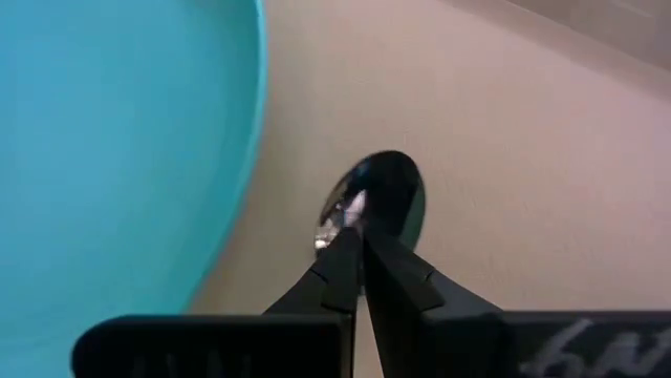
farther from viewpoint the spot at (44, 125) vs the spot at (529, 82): spot at (44, 125)
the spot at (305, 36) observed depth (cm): 14
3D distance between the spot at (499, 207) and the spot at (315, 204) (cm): 7
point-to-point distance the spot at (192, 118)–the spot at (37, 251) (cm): 8
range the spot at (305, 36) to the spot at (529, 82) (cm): 9
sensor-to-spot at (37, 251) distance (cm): 14
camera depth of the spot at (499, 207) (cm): 12
